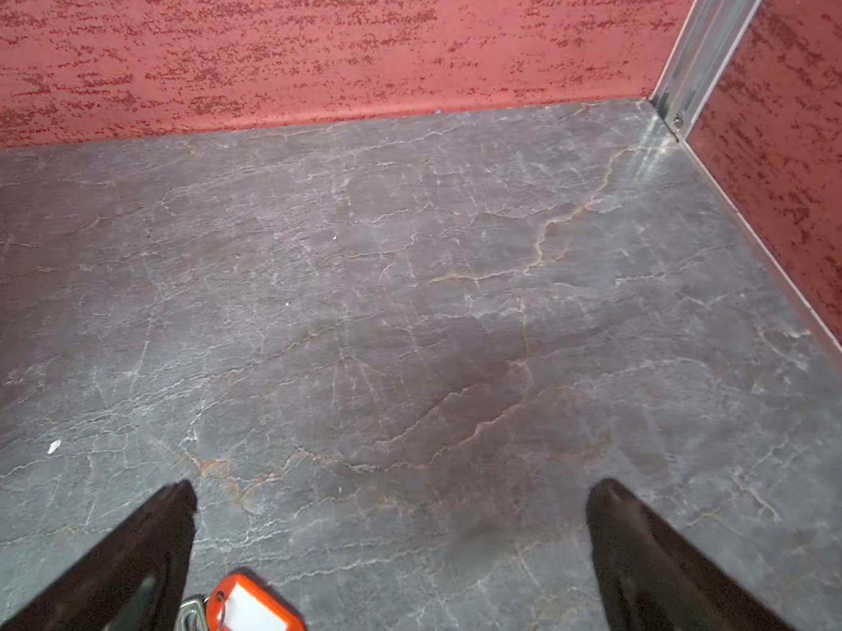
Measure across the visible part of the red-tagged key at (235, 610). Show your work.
True size ≈ 3.8 cm
Opposite edges: (206, 610), (290, 610)
Apparent size = 290 - 206 = 84 px
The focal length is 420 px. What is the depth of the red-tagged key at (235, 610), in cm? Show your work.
Depth = focal length * true size / apparent size = 420 * 3.8 / 84 = 19.0 cm
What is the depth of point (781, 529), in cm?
19.3
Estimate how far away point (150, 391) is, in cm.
25.4
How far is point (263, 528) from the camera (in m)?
0.207
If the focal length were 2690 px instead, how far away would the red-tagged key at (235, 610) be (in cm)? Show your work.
Depth = focal length * true size / apparent size = 2690 * 3.8 / 84 = 121.7 cm
